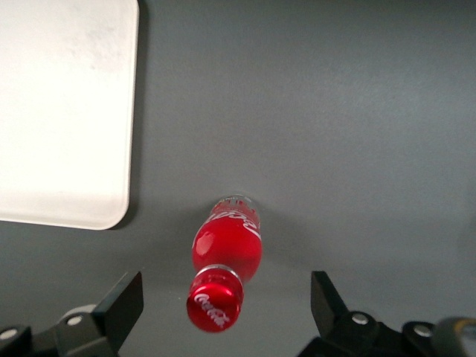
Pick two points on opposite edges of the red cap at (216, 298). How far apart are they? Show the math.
True size ~ 2.5 cm
Opposite edges: (190, 292), (240, 305)
Size in the image = sqrt((240 - 190)**2 + (305 - 292)**2) = 52 px
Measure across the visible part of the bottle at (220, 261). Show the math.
True size ~ 4.5 cm
Opposite edges: (192, 252), (254, 273)
Size in the image = sqrt((254 - 192)**2 + (273 - 252)**2) = 65 px
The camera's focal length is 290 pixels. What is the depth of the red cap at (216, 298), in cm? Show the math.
Depth = focal length * true size / size in the image = 290 * 2.5 / 52 = 13.9 cm
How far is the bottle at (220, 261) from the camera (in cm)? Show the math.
Depth = focal length * true size / size in the image = 290 * 4.5 / 65 = 20.1 cm
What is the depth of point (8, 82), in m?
0.31
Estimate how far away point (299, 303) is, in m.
0.33
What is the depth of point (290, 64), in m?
0.30
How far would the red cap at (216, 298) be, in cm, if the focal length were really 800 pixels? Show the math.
Depth = focal length * true size / size in the image = 800 * 2.5 / 52 = 38.5 cm
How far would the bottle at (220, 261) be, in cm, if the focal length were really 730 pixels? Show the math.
Depth = focal length * true size / size in the image = 730 * 4.5 / 65 = 50.5 cm
